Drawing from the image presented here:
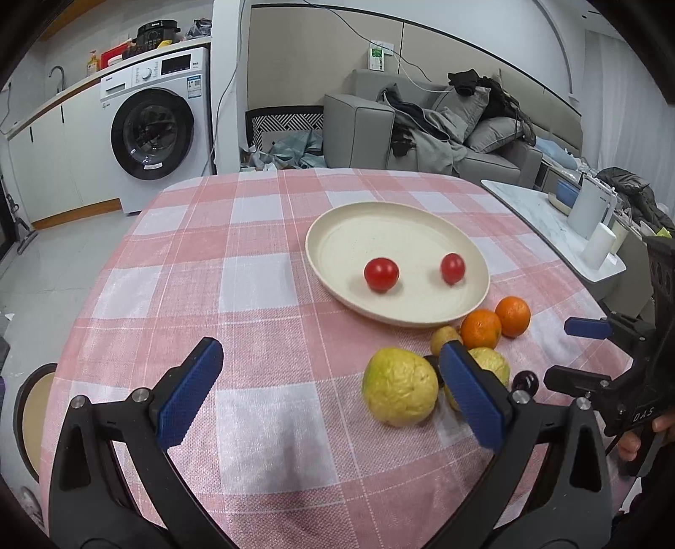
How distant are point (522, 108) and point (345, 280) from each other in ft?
8.537

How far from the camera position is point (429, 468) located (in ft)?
0.398

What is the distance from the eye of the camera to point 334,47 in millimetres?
1251

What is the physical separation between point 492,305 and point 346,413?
7.52 inches

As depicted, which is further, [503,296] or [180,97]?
[180,97]

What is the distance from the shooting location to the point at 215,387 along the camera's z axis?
15.9 centimetres

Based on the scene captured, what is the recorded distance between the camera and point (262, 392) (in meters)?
0.162

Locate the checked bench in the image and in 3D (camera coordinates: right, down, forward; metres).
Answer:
[253,296], at (-0.071, 0.029, 0.230)

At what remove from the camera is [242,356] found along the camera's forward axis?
0.182m

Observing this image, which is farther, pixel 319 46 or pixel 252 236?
pixel 319 46

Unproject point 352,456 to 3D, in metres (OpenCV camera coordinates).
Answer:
(0.013, 0.121, 0.131)

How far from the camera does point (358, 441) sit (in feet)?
0.457

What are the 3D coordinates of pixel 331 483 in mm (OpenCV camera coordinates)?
(0, 132, 115)

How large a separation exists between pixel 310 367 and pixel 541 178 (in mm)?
1947

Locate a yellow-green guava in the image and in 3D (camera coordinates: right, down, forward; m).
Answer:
(400,387), at (0.038, 0.068, 0.129)

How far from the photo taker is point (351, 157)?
107.5 centimetres

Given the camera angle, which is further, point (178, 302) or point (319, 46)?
point (319, 46)

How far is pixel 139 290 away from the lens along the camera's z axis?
217 millimetres

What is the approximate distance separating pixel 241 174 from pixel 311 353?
15.16 inches
